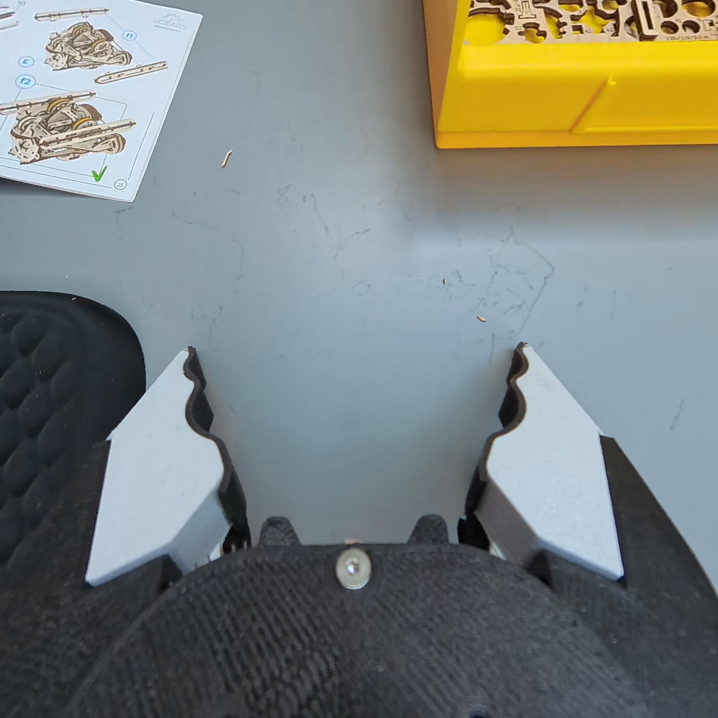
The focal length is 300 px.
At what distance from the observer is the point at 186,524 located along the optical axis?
6.0 cm

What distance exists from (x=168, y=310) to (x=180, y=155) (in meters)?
0.09

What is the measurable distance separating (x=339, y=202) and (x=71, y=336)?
0.450 ft

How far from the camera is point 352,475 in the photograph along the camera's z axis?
13.1 centimetres

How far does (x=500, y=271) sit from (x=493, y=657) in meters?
0.15

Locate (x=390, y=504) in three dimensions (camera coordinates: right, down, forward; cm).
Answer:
(1.3, 6.2, 12.8)

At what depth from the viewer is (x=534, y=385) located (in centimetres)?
9.8

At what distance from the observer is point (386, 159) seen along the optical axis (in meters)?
0.17

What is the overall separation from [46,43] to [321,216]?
196mm

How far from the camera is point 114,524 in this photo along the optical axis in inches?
2.37

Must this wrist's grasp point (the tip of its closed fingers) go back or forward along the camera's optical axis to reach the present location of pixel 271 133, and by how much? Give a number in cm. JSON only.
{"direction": "forward", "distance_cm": 1.8}

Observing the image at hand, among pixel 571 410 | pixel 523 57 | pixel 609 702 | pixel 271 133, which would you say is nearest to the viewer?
pixel 609 702

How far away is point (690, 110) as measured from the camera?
129mm

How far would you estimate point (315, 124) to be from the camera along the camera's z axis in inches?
6.82

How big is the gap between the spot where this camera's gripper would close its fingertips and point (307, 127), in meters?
0.12

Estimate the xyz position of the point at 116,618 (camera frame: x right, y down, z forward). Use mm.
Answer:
(-39, 41, 48)

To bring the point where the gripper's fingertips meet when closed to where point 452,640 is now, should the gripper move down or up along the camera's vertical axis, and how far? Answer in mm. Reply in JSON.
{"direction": "down", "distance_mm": 53}

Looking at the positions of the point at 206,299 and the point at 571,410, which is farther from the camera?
the point at 206,299

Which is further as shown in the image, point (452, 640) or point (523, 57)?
point (523, 57)

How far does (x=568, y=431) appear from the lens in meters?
0.08

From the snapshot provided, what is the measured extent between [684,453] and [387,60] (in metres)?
0.26

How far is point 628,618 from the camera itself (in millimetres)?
48

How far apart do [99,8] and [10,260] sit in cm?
16.9

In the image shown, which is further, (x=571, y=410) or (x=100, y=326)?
(x=100, y=326)

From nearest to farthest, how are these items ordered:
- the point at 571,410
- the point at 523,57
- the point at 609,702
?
the point at 609,702 < the point at 571,410 < the point at 523,57

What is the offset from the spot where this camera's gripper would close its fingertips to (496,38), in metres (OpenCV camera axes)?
(0.084, -0.179, 0.028)

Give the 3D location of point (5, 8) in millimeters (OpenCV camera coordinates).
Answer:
(-209, -208, 178)
